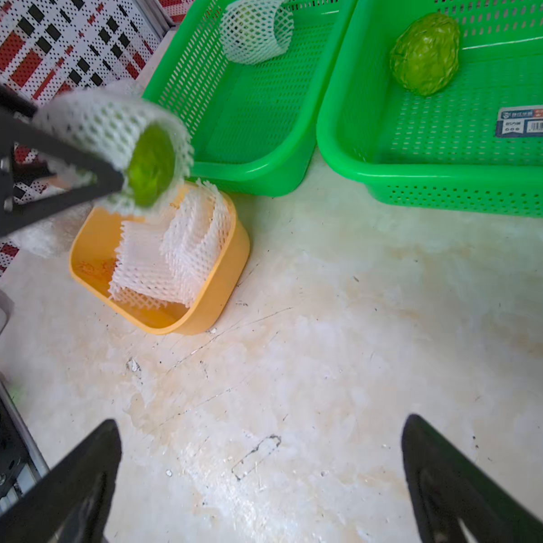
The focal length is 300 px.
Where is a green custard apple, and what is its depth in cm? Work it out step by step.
Position in the image: (425, 50)
Opposite edges: (405, 31), (454, 76)
Size in pixels = sqrt((454 - 405)**2 + (76 - 31)**2) = 67 px
True size ~ 6.8 cm
Depth = focal length * true size / size in pixels = 300 * 6.8 / 67 = 30.4 cm
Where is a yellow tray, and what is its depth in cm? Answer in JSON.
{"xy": [93, 250], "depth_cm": 44.4}
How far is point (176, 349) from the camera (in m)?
0.369
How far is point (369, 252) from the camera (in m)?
0.316
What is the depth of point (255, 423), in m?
0.301
